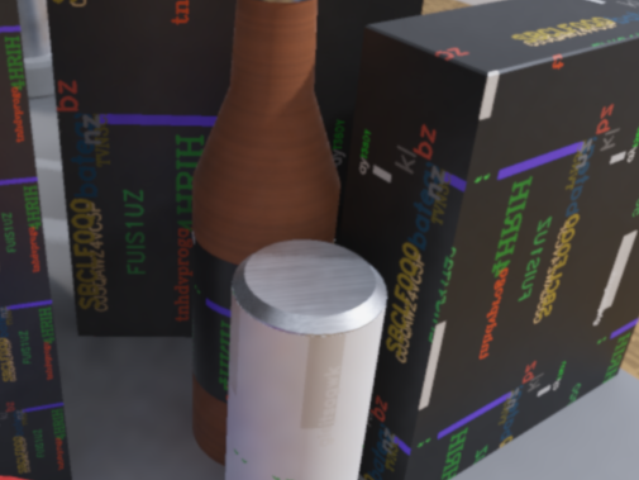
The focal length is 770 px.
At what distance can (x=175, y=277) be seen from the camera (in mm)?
413

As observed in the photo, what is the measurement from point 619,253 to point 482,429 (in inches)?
4.02

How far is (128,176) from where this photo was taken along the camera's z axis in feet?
1.238

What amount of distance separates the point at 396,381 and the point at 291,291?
0.089 m

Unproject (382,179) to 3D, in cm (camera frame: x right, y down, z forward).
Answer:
(2.4, -2.3, 29.4)

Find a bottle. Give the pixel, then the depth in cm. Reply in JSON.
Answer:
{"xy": [258, 156], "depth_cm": 28.3}

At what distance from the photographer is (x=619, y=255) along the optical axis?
37.0 centimetres

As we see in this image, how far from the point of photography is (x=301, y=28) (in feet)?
0.882

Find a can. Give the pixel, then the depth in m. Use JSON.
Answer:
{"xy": [297, 403], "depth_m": 0.261}

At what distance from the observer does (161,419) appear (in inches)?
15.05

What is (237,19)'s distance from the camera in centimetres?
27.2

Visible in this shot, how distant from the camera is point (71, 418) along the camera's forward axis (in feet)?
1.235

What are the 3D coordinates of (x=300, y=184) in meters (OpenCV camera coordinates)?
(-0.007, -0.021, 0.289)

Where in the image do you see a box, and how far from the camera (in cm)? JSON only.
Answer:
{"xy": [520, 204], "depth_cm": 29.2}

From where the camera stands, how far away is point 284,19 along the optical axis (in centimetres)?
26.4
